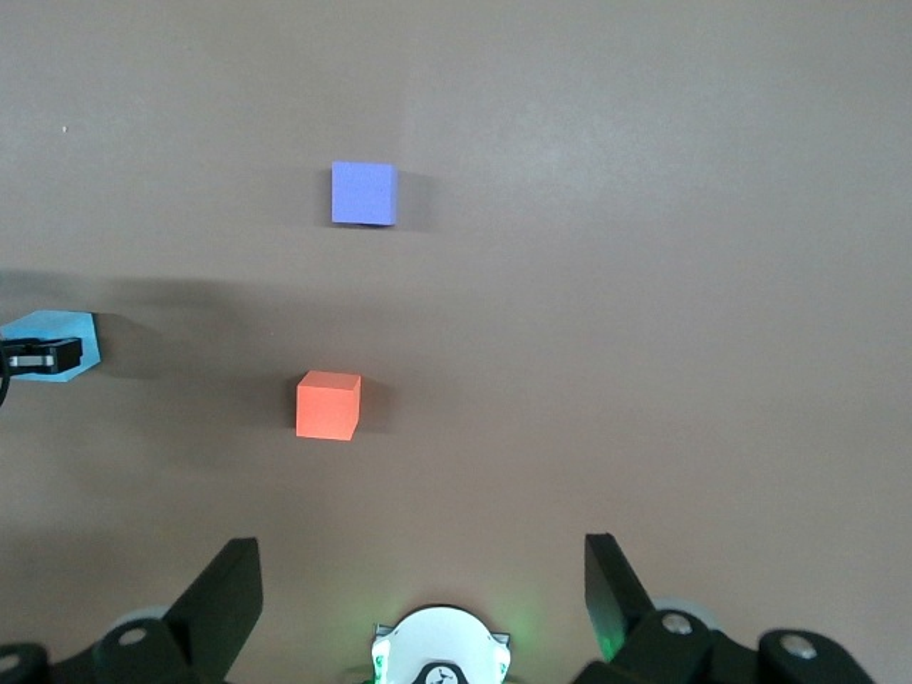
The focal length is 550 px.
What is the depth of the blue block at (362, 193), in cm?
56.7
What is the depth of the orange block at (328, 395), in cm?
65.2
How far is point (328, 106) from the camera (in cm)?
59.4
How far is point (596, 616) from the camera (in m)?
0.134
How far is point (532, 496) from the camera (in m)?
0.705
